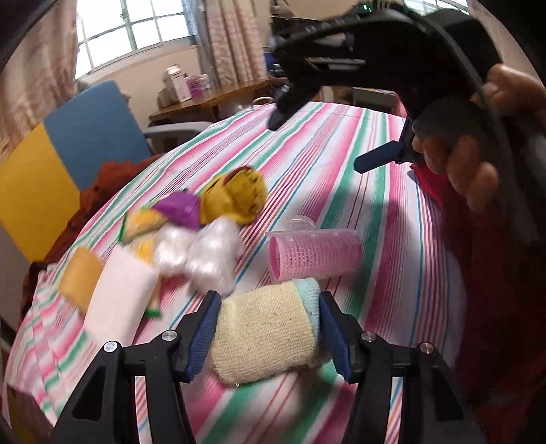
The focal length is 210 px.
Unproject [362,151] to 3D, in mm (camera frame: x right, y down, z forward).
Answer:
(153, -141, 296)

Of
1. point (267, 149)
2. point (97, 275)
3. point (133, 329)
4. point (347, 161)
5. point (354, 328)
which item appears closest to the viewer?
point (354, 328)

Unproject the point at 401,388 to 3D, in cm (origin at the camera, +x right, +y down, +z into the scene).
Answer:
(9.2, 10.3, 9.5)

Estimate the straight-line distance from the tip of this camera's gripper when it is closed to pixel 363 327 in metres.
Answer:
0.076

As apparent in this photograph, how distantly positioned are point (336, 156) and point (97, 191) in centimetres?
48.3

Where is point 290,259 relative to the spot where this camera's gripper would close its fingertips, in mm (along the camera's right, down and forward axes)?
(15, -20, 10)

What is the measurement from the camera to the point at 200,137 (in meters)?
0.410

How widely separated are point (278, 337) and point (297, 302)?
2.3 cm

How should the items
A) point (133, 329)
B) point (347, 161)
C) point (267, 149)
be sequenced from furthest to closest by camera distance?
point (267, 149)
point (347, 161)
point (133, 329)

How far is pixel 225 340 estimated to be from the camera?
0.110 m

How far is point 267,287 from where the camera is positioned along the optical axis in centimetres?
12.8

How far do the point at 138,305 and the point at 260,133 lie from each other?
38.3 centimetres

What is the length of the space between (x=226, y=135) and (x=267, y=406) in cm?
46.9

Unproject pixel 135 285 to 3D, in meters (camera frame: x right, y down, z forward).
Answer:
(-0.112, 0.040, 0.149)

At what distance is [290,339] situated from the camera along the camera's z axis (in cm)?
10.7

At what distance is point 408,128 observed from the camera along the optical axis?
0.430 feet

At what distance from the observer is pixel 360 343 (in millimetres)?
70

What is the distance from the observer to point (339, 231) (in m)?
0.152

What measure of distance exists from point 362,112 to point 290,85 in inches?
18.62

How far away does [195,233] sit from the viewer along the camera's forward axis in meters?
0.199

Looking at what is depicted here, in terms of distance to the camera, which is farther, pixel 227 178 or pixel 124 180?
pixel 124 180

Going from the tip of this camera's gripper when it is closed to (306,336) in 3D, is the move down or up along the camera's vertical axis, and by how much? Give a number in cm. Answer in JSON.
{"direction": "down", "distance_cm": 2.0}

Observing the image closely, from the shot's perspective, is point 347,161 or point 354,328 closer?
point 354,328

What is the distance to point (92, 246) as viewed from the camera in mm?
252

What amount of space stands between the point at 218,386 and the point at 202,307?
0.075m

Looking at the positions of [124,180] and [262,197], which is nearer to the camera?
[262,197]

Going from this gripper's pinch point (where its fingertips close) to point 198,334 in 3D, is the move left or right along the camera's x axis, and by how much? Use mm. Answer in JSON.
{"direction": "left", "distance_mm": 30}
